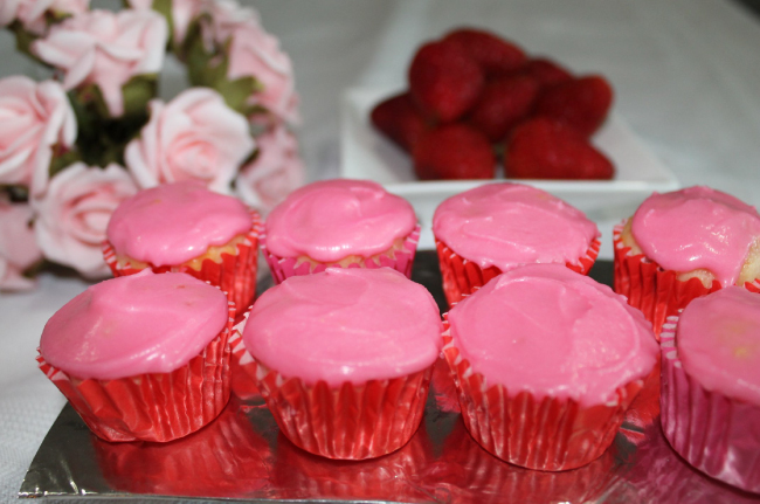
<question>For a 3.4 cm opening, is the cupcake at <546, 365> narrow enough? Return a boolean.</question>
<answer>False</answer>
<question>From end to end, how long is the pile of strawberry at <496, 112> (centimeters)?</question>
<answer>Roughly 11.3 cm.</answer>
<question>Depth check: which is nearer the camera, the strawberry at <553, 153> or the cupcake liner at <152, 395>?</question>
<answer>The cupcake liner.</answer>
